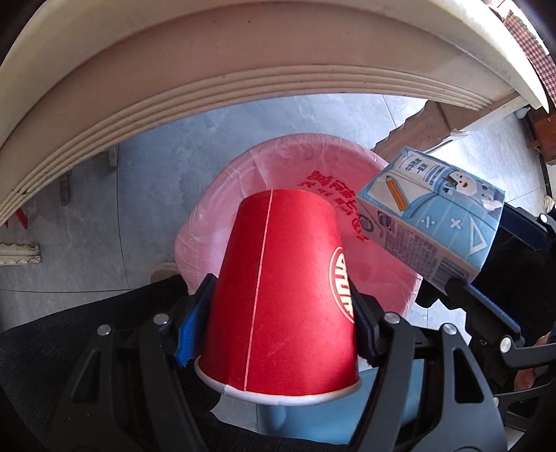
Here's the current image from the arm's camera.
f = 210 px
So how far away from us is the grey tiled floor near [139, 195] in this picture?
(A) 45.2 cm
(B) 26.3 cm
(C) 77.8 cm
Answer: (A) 45.2 cm
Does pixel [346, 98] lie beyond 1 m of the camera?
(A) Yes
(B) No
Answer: (B) No
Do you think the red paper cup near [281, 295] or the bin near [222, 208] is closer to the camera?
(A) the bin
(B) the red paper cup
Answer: (B) the red paper cup
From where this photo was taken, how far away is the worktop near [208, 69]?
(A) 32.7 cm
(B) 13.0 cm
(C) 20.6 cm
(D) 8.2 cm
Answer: (D) 8.2 cm
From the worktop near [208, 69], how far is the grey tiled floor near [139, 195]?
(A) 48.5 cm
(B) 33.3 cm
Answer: (A) 48.5 cm
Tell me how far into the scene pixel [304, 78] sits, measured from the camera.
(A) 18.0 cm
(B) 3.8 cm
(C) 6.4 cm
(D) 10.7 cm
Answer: (D) 10.7 cm
